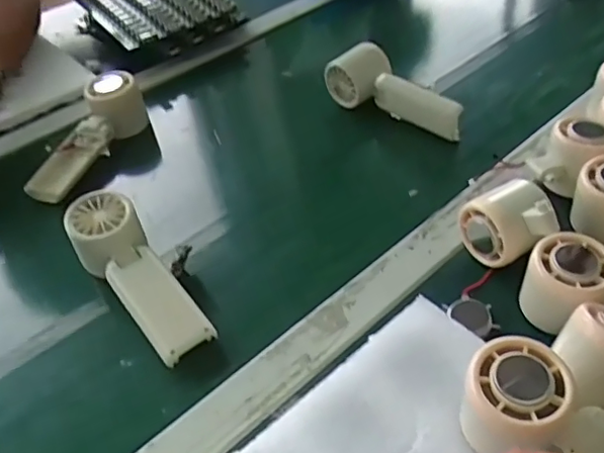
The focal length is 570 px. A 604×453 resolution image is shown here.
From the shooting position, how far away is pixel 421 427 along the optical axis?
1.127ft

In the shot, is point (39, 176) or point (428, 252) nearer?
point (428, 252)

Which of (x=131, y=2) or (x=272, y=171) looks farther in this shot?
(x=131, y=2)

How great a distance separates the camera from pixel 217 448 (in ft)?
1.208

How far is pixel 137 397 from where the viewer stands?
0.415m

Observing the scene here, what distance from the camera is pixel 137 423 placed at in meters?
0.399

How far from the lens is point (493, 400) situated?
296 millimetres

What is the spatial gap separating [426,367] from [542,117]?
36.5 centimetres

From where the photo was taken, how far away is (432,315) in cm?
39.5

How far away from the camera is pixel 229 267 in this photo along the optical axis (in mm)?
508

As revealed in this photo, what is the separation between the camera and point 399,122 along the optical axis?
0.633 m

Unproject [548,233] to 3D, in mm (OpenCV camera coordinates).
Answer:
(181, 5, 412)

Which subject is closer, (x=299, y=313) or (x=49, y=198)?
(x=299, y=313)

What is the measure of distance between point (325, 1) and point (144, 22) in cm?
27.9

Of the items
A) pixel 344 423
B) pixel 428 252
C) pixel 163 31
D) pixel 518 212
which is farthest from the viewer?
pixel 163 31

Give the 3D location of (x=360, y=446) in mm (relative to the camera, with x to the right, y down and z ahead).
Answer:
(35, 131, 339)

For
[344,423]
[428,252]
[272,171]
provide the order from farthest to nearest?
1. [272,171]
2. [428,252]
3. [344,423]

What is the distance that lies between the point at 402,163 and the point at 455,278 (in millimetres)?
162

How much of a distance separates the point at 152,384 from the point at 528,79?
514 millimetres

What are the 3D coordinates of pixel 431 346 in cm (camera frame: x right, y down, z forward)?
(8.7, 8.0, 37.9)

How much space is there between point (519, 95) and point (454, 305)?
324mm

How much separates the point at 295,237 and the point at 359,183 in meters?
0.090

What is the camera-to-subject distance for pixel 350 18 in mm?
970
